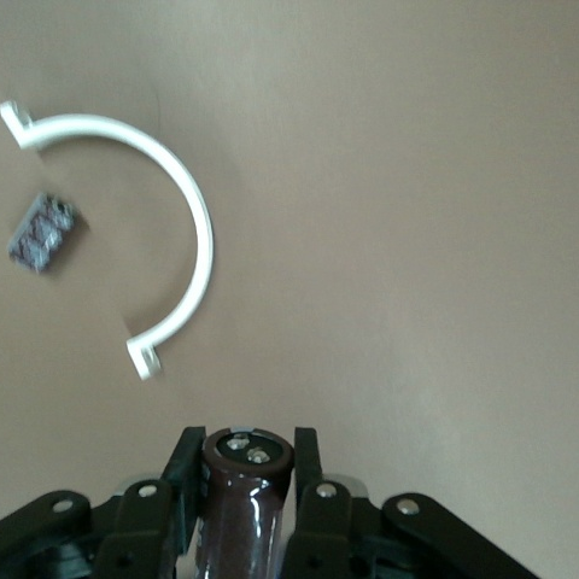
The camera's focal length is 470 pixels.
- Asked which side of the capacitor the small dark chip located at 46,230 is on, which answer would be a lie, right or left?
= right
- With depth measured from the camera, does `depth(the small dark chip located at 46,230) > depth(the capacitor)` hold?
= yes
- If you trim the photo inward from its left edge, which gets cut off first, the small dark chip located at 46,230 or the capacitor?
= the small dark chip
